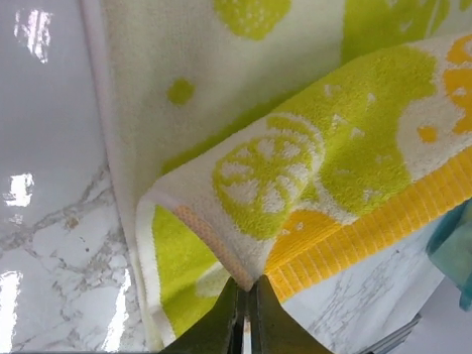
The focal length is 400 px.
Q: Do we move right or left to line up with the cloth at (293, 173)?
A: Right
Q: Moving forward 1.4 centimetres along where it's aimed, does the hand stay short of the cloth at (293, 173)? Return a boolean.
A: True
